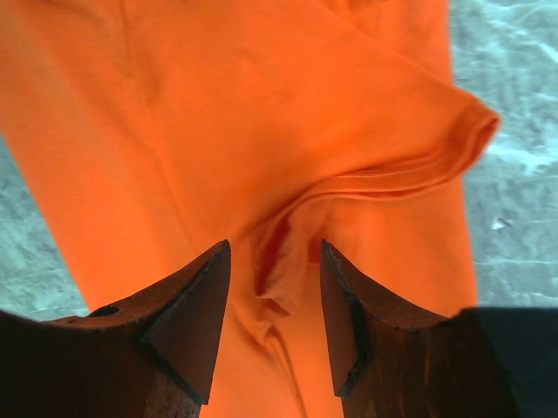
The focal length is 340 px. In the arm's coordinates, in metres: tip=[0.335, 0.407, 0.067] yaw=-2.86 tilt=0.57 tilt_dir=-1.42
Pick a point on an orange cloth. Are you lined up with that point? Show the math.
Orange cloth: pixel (171, 126)
Going straight down, the gripper lands at: (270, 222)
Gap right in the picture ~ -0.048 m
Gap up in the picture ~ 0.050 m
Picture right, in the arm's axes = (cos(yaw), sin(yaw)) = (cos(-2.86), sin(-2.86)) = (-0.961, -0.278)
Picture up, in the arm's axes = (-sin(yaw), cos(yaw)) = (0.278, -0.961)
Move = gap right * picture right + gap up * picture up = -0.048 * (-0.961, -0.278) + 0.050 * (0.278, -0.961) = (0.060, -0.035) m
Target = tip + move = (0.335, 0.407) + (0.060, -0.035) = (0.395, 0.372) m
Distance to move = sqrt(0.060**2 + (-0.035)**2) = 0.069 m
Lined up (within 0.02 m)? 0.069 >= 0.02, so no
